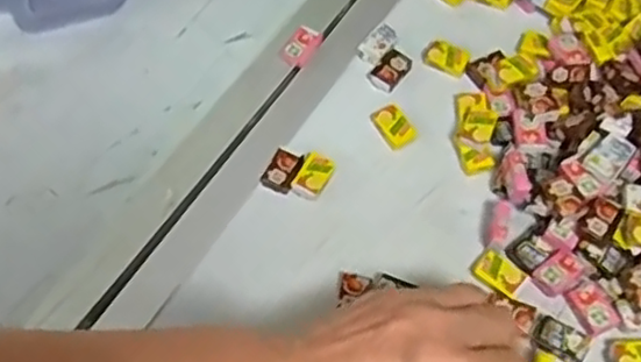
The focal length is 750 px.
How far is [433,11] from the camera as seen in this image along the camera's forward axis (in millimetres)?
497

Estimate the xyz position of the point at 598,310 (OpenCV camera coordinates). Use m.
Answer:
(0.145, 0.067, 0.389)

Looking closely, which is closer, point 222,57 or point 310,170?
point 310,170

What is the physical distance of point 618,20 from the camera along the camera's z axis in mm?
469

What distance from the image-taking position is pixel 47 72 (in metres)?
0.49

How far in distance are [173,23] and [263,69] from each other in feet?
0.24

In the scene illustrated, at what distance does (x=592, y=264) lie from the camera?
397 mm

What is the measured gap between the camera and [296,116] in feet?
1.51

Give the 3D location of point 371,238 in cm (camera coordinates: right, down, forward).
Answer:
(2.9, 3.3, 42.8)

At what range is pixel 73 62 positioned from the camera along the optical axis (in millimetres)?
489

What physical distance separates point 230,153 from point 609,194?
218mm

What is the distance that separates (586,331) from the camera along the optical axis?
387mm

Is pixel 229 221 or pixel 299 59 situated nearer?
pixel 229 221

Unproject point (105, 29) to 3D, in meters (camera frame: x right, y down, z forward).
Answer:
(-0.144, -0.101, 0.501)

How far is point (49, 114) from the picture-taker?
467 mm

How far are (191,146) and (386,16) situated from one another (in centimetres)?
15.8

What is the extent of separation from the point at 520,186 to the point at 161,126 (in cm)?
21.8

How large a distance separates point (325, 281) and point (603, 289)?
14.9 centimetres

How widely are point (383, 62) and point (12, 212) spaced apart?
24.2 cm

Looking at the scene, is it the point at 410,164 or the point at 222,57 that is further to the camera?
the point at 222,57

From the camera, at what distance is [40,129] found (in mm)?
463
